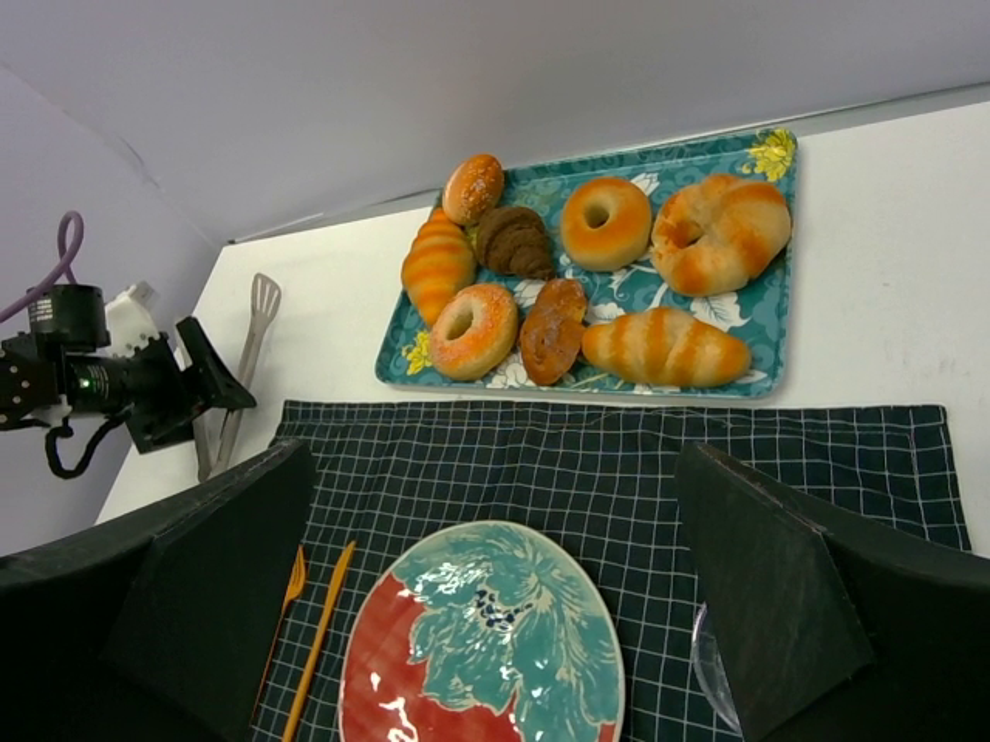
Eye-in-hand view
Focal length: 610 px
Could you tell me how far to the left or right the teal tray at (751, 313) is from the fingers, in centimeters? 20.2 centimeters to the right
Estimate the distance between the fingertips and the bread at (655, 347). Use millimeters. 335 millimeters
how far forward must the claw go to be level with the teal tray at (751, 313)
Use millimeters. 262 millimeters
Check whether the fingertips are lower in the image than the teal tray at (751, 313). yes
